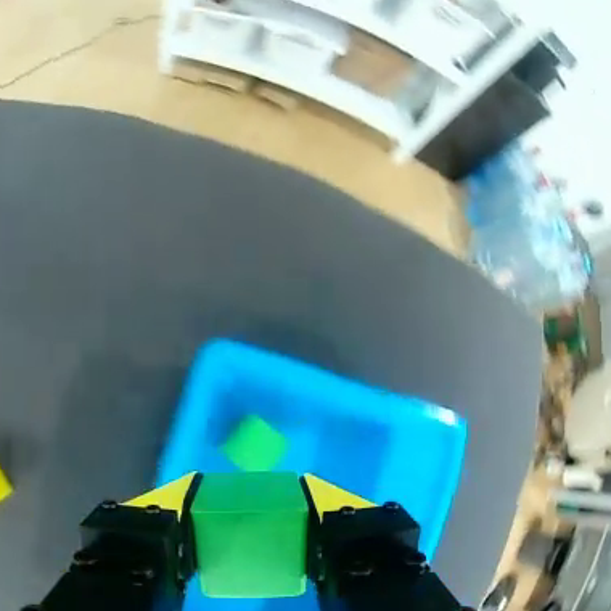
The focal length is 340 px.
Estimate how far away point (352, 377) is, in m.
0.24
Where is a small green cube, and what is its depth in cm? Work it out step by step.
Location: (254, 446)
Edge pixels: (233, 430), (276, 464)
Span in the image = sqrt((276 - 233)^2 + (464 - 430)^2) = 55 px
True span: about 3.2 cm
Depth = focal length * true span / span in the image = 340 * 3.2 / 55 = 19.8 cm
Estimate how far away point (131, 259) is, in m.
0.22
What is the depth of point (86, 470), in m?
0.19
